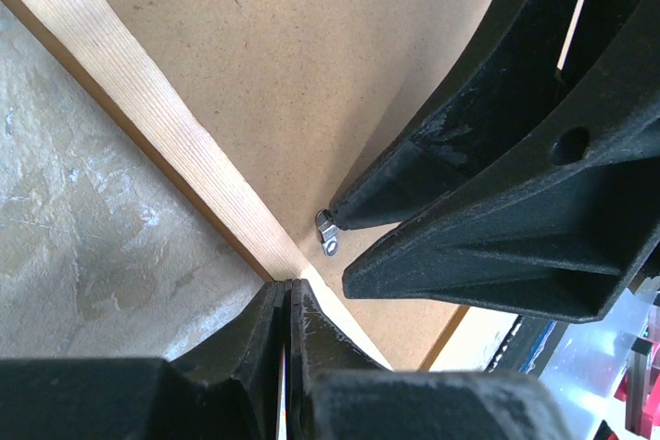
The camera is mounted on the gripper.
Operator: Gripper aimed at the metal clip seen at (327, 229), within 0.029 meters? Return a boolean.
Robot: True
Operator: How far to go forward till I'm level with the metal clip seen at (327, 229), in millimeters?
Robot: 26
